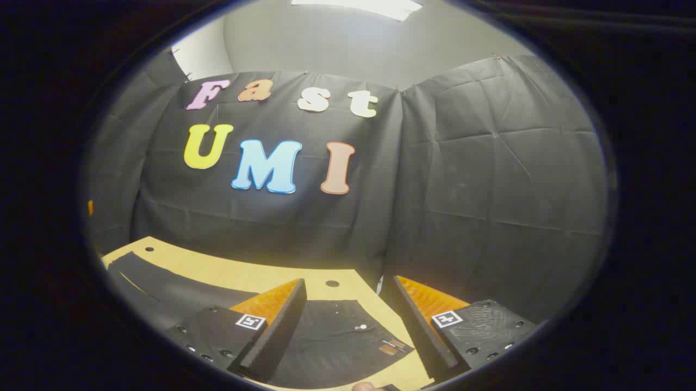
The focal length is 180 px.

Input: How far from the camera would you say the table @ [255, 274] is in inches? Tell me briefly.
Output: 21.6 in or so.
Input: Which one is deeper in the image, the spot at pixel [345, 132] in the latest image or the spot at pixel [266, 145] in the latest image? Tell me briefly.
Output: The spot at pixel [345, 132] in the latest image.
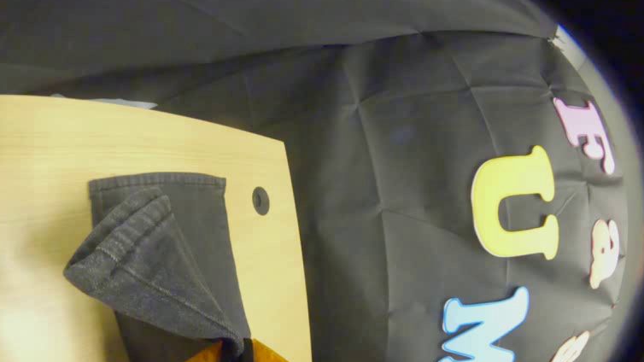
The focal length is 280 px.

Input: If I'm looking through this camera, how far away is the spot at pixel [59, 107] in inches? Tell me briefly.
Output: I'd estimate 7.9 in.
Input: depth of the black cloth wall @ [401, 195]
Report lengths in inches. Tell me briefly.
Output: The depth is 34.8 in.
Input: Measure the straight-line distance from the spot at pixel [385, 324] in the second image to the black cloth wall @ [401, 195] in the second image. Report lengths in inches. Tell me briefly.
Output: My estimate is 19.3 in.
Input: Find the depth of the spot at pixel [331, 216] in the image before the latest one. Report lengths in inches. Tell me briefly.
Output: It's roughly 34.8 in from the lens.
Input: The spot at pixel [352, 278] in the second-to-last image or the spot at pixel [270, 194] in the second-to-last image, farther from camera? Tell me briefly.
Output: The spot at pixel [270, 194] in the second-to-last image is more distant.
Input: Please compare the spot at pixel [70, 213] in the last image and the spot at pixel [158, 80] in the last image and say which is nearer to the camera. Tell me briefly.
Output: The spot at pixel [70, 213] in the last image is closer.
